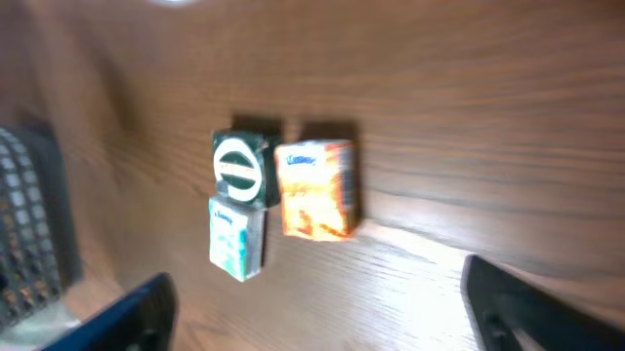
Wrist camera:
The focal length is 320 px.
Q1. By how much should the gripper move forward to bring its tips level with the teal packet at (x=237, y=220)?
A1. Roughly 17.2 centimetres

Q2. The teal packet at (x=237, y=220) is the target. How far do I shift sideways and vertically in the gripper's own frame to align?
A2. Left by 6.6 centimetres, down by 8.7 centimetres

